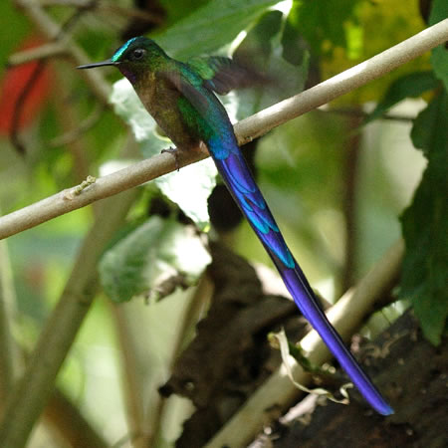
Estimate the green leaf at column 151, row 259's real width, not how big it looks in the image. Use millimeters. Number only.
26

What's the depth to the green leaf at column 151, row 259? Use millimeters. Number only.
563

What size is the hummingbird at column 215, row 131 along its longest edge? Use millimeters. Number only.
172

Guess how far the large leaf at column 152, row 144 is from the lens. Use millimeters. Number only.
510

